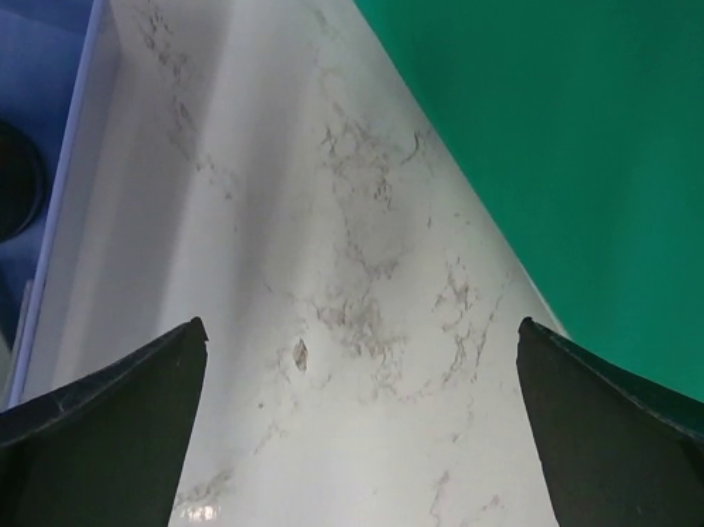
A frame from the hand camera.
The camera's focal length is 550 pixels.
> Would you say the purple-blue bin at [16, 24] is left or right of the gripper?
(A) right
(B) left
(B)
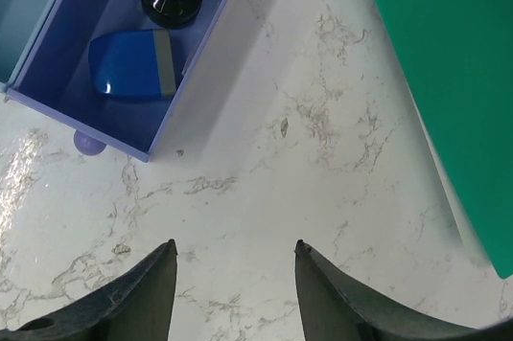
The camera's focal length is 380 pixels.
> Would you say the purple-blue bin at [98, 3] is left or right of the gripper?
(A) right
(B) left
(B)
